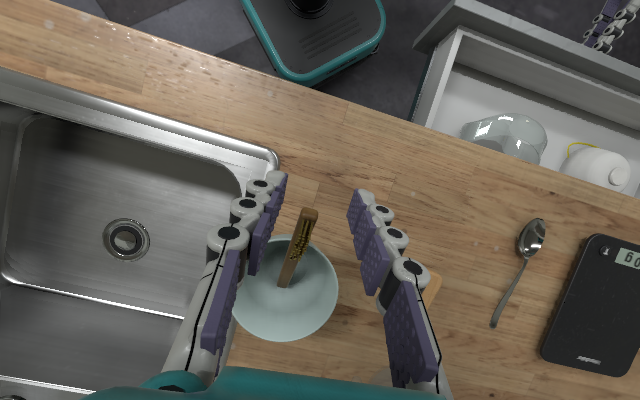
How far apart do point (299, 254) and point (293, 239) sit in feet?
0.05

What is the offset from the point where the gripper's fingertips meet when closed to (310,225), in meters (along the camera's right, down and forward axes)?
(-0.007, 0.017, 0.061)

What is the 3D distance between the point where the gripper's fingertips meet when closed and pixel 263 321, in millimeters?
219

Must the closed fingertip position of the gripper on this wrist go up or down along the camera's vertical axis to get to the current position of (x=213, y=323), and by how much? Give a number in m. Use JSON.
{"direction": "down", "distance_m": 0.025}

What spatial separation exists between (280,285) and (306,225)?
16.2 cm

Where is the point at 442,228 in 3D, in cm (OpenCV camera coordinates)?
(18.3, 4.3, 36.7)

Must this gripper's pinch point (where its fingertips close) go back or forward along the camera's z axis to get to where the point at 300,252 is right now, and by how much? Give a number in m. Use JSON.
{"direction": "forward", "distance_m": 0.083}

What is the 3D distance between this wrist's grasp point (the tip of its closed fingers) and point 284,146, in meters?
0.20

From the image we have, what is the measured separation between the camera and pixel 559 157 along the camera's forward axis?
528 millimetres

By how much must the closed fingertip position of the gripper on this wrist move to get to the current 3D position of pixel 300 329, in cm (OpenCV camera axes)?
(-2.2, 15.0, 14.5)

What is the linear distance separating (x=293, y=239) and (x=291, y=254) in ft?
0.05

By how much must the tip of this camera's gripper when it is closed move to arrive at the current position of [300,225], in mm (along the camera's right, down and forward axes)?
(-16, 17, 65)

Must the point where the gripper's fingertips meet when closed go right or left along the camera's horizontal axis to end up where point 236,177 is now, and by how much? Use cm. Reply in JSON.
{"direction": "left", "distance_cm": 11.1}

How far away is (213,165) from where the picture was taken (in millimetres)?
491

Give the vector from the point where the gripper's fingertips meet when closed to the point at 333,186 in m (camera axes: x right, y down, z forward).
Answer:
(0.020, -0.024, 0.195)

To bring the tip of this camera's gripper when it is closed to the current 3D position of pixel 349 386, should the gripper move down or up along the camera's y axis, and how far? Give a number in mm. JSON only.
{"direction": "down", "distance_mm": 29}

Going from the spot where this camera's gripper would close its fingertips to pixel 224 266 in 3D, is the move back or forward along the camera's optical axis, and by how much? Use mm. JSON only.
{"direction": "back", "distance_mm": 73}

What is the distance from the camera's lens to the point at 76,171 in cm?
47.2

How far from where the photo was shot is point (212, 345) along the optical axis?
5.9 centimetres

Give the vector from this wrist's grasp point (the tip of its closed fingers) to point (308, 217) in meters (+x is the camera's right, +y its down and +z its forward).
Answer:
(-0.009, 0.010, 0.061)
